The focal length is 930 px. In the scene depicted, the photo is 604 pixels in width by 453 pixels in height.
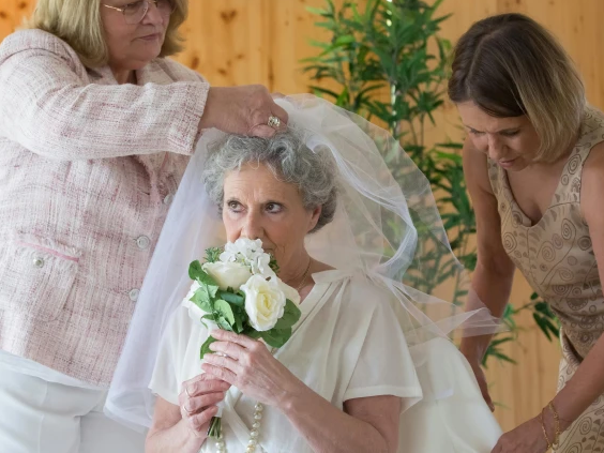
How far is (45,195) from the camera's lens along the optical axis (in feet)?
7.07

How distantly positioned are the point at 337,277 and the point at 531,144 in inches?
20.5

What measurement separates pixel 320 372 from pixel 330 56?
2.44 meters

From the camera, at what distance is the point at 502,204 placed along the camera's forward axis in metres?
2.28

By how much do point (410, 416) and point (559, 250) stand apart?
0.51m

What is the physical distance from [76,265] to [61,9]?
2.08 feet

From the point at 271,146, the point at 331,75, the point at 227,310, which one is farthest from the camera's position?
the point at 331,75

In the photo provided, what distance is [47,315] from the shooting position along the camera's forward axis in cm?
212

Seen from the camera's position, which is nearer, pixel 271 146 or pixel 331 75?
pixel 271 146

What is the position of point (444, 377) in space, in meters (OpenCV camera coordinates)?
(0.32, 0.34, 2.07)

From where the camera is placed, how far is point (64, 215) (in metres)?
2.16

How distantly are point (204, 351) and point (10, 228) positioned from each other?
0.63 metres

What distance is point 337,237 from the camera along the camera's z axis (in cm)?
221

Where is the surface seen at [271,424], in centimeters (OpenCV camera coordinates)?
(-6, 41, 192)

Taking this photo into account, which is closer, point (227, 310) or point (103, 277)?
point (227, 310)

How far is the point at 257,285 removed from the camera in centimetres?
169

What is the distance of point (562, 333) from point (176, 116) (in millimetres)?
1125

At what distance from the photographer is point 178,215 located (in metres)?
2.15

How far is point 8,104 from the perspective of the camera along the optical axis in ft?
6.94

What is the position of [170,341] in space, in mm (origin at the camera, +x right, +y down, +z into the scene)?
(-301, 263, 2111)

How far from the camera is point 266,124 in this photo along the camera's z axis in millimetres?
2017

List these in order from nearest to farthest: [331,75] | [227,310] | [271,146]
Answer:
[227,310], [271,146], [331,75]

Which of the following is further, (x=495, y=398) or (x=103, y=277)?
(x=495, y=398)
